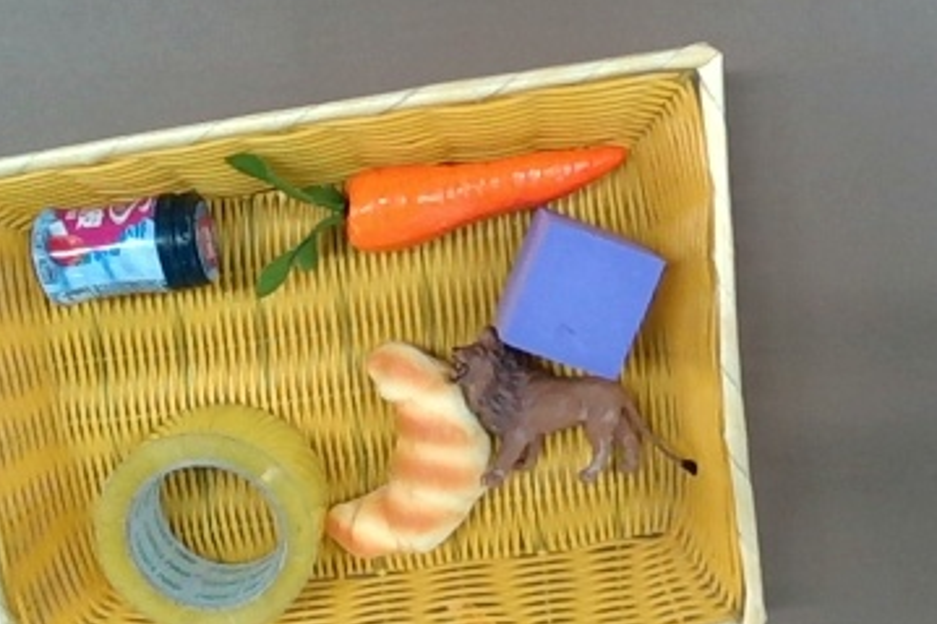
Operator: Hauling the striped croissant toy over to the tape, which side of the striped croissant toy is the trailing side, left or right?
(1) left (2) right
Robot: (2) right
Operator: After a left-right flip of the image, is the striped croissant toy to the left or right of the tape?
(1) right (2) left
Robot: (2) left
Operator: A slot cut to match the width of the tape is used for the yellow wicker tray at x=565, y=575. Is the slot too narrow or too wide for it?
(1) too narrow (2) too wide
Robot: (1) too narrow
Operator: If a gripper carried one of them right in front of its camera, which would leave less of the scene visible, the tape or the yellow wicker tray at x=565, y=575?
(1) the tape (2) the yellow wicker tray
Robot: (2) the yellow wicker tray
